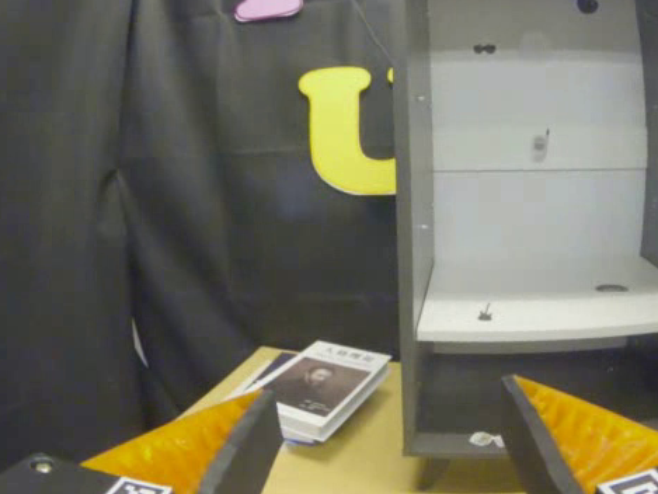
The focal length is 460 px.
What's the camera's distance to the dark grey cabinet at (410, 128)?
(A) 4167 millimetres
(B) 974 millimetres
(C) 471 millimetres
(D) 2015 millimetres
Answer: C
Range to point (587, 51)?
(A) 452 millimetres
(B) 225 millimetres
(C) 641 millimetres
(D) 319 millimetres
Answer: C
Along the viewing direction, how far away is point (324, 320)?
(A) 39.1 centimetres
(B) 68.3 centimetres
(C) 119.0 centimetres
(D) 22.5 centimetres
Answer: C
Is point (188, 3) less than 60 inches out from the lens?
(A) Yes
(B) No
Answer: A
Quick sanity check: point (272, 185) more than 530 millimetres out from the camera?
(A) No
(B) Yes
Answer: B
